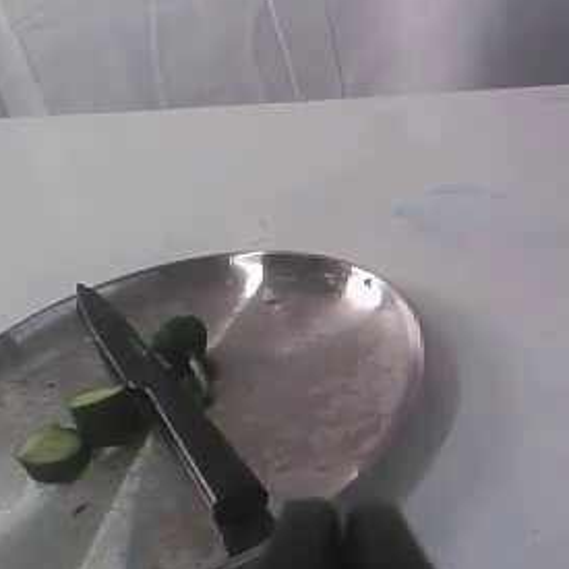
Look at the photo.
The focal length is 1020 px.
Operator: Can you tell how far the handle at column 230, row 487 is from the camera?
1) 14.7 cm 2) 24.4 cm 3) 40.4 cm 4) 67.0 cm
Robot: 3
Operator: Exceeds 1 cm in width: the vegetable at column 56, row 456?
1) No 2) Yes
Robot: 2
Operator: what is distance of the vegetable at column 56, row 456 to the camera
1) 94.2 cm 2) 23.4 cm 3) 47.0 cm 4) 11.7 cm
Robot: 3
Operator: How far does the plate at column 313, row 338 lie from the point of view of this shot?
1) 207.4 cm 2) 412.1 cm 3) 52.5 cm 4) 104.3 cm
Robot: 3
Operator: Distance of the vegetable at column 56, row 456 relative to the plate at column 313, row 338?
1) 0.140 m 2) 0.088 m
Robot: 1
